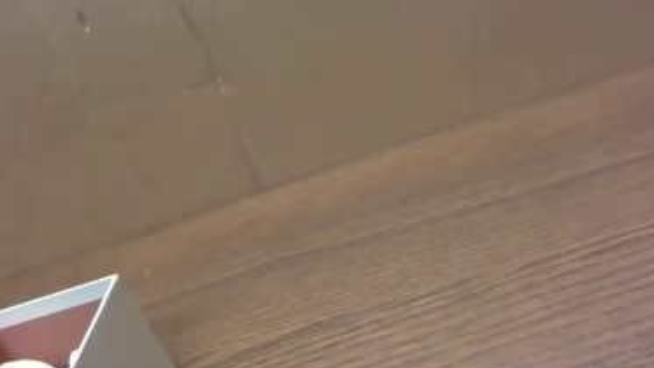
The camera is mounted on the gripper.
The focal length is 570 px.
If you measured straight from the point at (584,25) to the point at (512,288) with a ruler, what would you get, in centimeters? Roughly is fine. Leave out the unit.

32

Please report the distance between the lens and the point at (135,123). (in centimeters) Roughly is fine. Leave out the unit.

59

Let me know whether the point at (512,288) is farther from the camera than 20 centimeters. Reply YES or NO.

YES

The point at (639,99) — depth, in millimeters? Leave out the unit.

540

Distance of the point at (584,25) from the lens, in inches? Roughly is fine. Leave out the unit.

23

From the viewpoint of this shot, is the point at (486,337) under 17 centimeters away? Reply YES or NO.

NO

